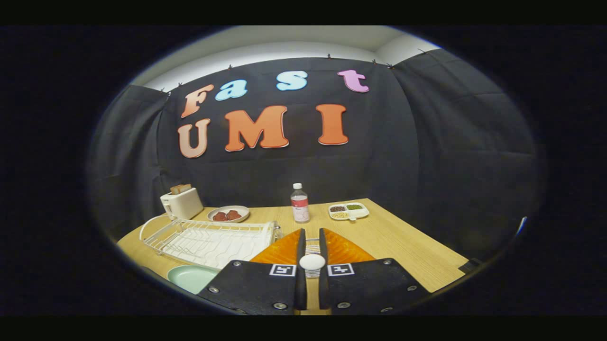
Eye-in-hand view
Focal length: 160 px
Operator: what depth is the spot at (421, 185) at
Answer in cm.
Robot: 77.1 centimeters
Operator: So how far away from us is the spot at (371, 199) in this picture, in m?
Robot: 0.823 meters
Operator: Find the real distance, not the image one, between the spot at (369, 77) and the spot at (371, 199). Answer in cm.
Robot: 87.7 centimeters
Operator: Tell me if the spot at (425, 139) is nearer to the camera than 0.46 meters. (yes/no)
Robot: No
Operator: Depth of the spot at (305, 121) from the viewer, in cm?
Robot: 76.6 centimeters
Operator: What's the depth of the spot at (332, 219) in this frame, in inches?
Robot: 23.3 inches
